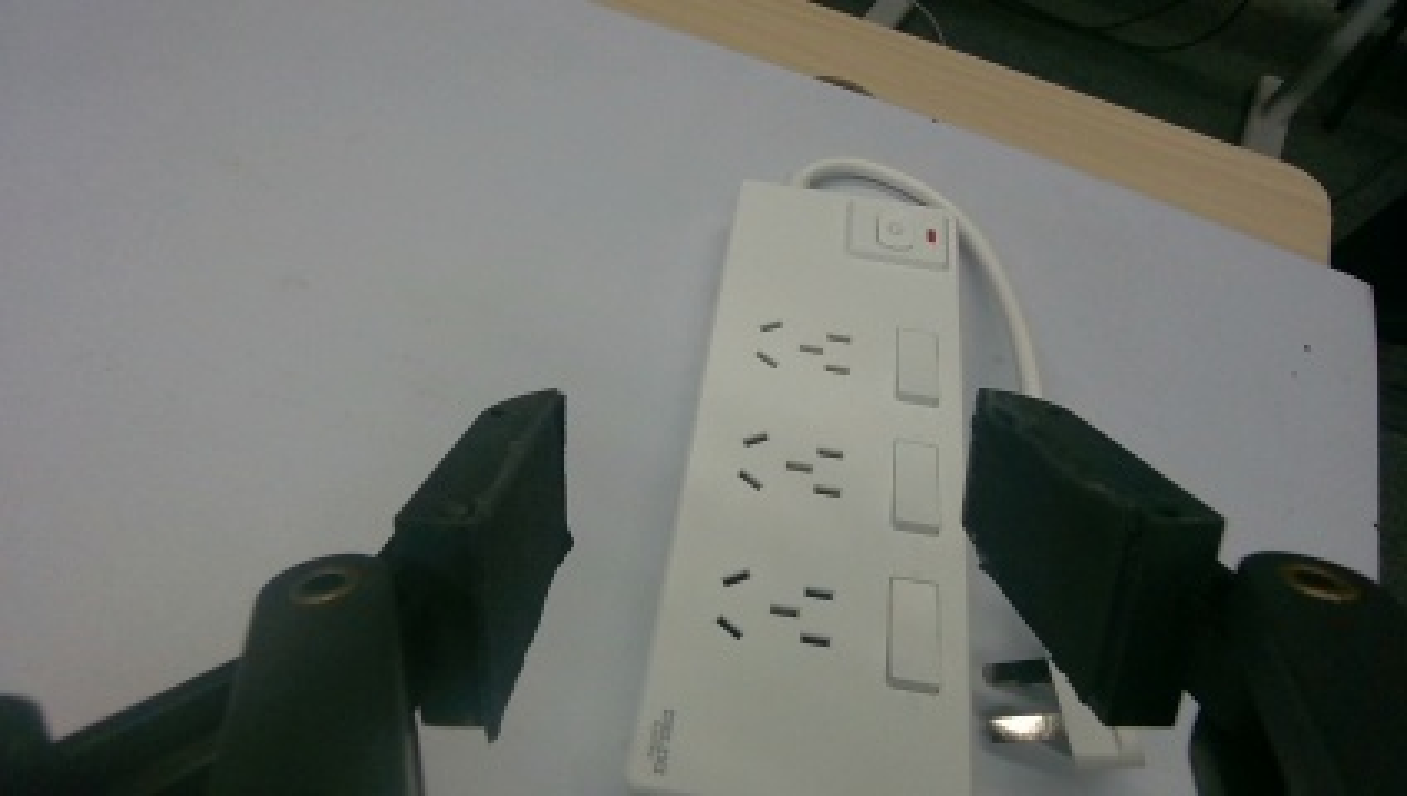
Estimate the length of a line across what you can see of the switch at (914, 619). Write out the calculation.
Physical span ≈ 2.8 cm
Edge pixels: (914, 582), (914, 688)
Span in pixels = 688 − 582 = 106 px
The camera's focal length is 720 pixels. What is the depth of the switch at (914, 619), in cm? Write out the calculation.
Depth = focal length × physical span / span in pixels = 720 × 2.8 / 106 = 19.0 cm
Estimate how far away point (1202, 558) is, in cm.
6.7
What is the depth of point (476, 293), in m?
0.28
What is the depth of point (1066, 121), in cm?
38.1
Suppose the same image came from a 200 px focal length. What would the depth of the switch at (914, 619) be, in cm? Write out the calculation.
Depth = focal length × physical span / span in pixels = 200 × 2.8 / 106 = 5.3 cm
